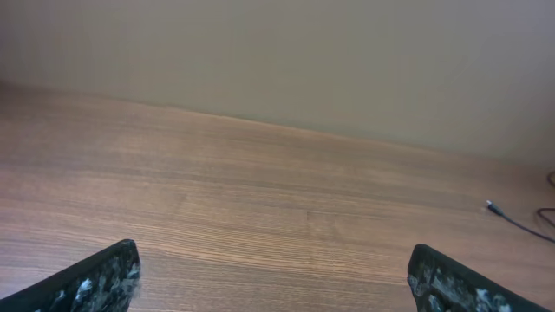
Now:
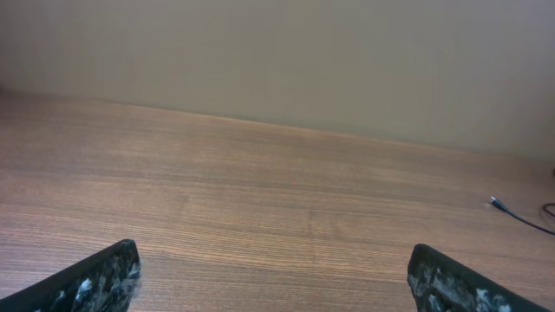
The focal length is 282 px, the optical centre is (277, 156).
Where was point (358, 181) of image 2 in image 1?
[356, 183]
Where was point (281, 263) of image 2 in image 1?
[277, 263]
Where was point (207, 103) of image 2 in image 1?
[206, 102]
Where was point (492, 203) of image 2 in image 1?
[487, 207]
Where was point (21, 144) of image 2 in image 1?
[17, 139]
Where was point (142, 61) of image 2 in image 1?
[142, 58]
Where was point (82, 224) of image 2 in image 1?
[78, 221]
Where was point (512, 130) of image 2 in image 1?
[509, 135]
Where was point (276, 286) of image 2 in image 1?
[272, 286]
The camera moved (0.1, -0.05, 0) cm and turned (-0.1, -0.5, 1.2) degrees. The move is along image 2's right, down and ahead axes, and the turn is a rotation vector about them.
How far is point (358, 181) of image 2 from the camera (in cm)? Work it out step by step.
In image 1: (356, 183)
Lens distortion: small
With the camera's turn undone = (356, 183) rotated by (0.1, 0.5, -1.2) degrees = (359, 181)
Shift in x = 359 − 358 = 1 px, too small to triangulate
Depth by eye ≈ 47.7 cm
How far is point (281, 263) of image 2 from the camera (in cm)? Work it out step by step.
In image 1: (277, 263)
Lens distortion: small
With the camera's turn undone = (277, 263) rotated by (0.1, 0.5, -1.2) degrees = (282, 262)
Shift in x = 282 − 281 = 1 px, too small to triangulate
Depth by eye ≈ 30.6 cm
